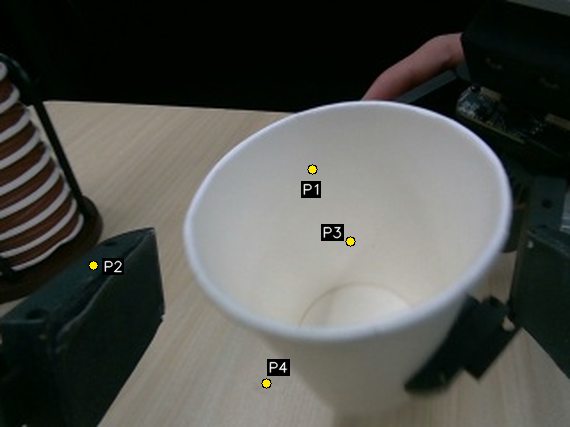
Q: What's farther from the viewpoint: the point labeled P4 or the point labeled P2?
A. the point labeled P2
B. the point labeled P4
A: B. the point labeled P4
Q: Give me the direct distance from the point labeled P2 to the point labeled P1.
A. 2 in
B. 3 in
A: A. 2 in
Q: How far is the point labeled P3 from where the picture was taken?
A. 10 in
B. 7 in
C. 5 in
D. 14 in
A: C. 5 in
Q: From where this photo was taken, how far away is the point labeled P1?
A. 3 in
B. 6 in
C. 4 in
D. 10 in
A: C. 4 in
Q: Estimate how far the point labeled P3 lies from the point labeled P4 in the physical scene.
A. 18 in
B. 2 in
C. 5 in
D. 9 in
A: C. 5 in
